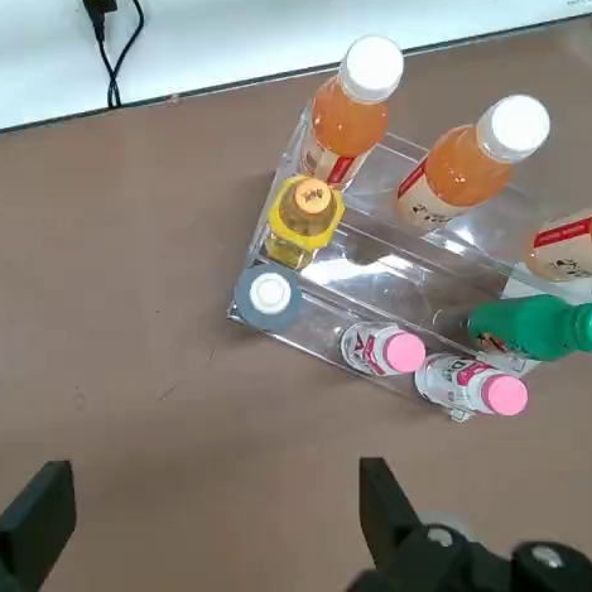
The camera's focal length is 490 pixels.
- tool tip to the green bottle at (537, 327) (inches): 16
